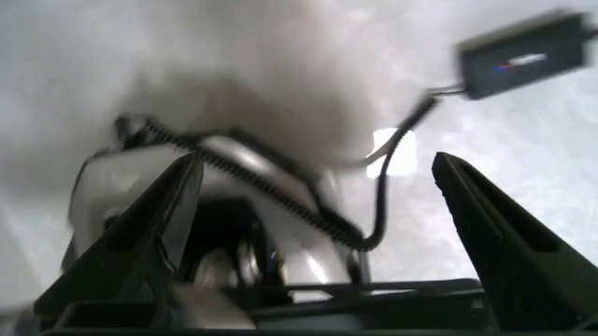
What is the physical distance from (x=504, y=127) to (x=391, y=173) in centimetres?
22.9

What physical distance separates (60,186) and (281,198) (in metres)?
0.656

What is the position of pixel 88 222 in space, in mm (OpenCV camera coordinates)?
(-348, 92, 503)

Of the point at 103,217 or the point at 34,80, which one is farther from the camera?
the point at 34,80

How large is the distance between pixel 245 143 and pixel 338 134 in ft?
0.831

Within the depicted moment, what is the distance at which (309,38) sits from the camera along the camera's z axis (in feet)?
1.926

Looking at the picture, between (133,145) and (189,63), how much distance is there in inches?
9.72

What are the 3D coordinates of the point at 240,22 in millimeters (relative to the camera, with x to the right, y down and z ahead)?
(-113, -284, 596)

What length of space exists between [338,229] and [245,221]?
0.148m

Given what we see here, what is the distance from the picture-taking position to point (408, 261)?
0.729m

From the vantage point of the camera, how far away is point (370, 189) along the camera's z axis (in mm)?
669

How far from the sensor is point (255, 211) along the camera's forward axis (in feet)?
1.538

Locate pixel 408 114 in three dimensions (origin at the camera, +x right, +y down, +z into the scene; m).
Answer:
(0.219, -0.105, 0.603)

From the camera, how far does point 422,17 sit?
21.62 inches

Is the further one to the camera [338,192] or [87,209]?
[338,192]

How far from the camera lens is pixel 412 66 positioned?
57.6 cm

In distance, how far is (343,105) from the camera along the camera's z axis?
2.014 ft

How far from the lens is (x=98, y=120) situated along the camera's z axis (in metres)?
0.697

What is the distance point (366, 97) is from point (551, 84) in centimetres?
33.6

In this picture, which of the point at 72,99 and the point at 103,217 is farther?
the point at 72,99

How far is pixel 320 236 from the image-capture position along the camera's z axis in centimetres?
47.9
